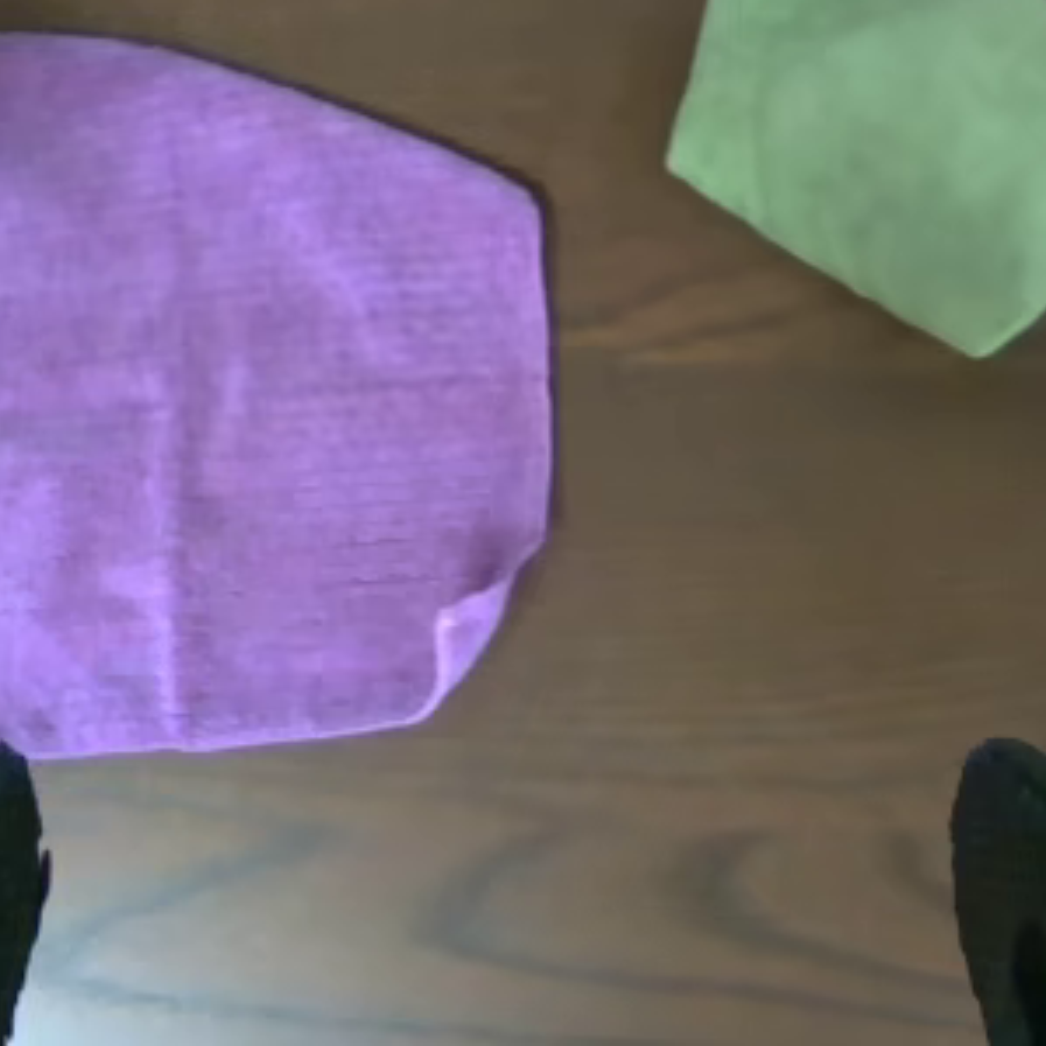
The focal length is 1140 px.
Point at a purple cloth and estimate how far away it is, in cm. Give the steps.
Position in the image: (183, 467)
Opposite edges: (164, 50), (164, 746)
Size in the image = 746 - 50 = 696 px
Actual size ≈ 28.6 cm
Depth = focal length × actual size / size in the image = 1140 × 28.6 / 696 = 46.8 cm
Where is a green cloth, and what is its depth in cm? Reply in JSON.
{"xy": [890, 124], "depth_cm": 45.4}
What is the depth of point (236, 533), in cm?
43.7
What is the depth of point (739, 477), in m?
0.450
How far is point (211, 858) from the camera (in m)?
0.412
